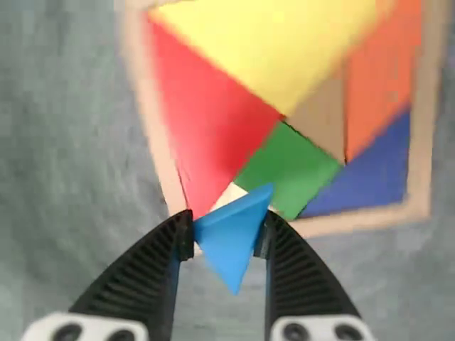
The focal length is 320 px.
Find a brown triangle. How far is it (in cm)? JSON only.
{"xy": [320, 117], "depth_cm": 14.7}
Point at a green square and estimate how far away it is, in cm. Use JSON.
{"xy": [287, 170], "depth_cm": 15.8}
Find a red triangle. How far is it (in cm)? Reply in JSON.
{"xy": [205, 128], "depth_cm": 15.3}
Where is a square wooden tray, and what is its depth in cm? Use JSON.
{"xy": [144, 120], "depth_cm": 15.4}
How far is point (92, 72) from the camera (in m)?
0.147
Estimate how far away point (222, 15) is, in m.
0.132
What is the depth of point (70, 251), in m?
0.188
